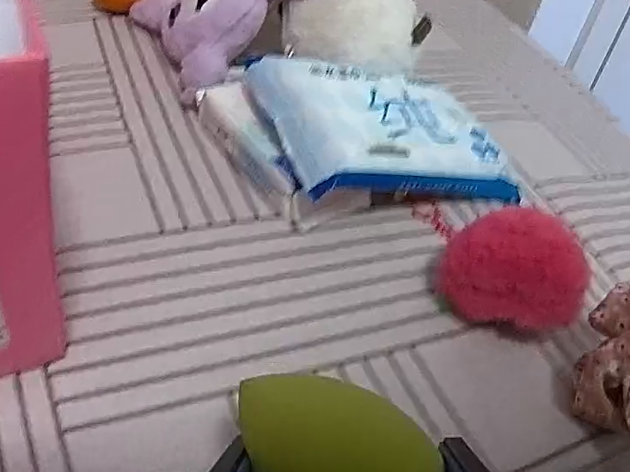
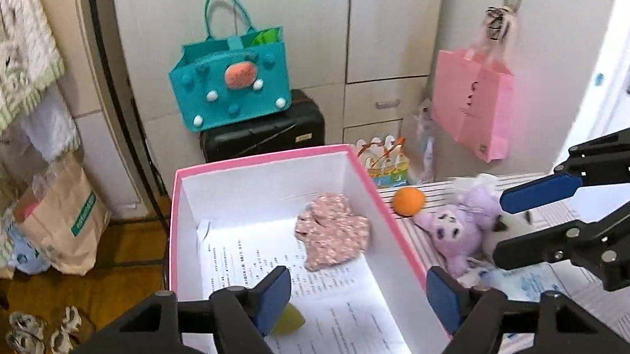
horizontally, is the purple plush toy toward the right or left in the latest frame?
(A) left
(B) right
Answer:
(B) right
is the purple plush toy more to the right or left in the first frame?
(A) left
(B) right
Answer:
(A) left
